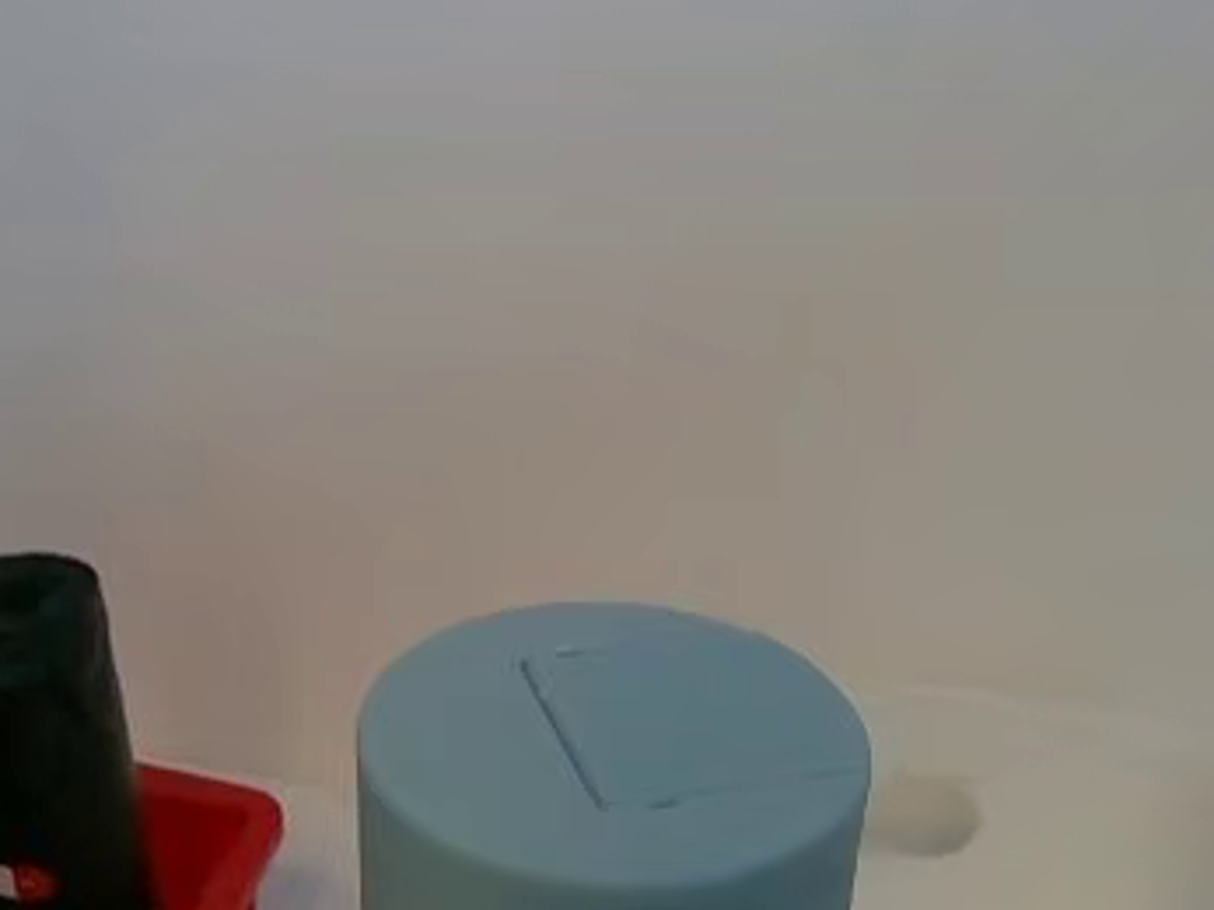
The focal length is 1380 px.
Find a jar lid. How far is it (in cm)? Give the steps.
Position in the image: (613, 792)
Edge pixels: (362, 836), (858, 836)
Apparent span = 858 - 362 = 496 px
Physical span ≈ 4.0 cm
Distance from the camera = focal length × physical span / apparent span = 1380 × 4.0 / 496 = 11.1 cm
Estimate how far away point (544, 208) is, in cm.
39.9
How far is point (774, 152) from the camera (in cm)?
37.7
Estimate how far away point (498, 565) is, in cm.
46.7
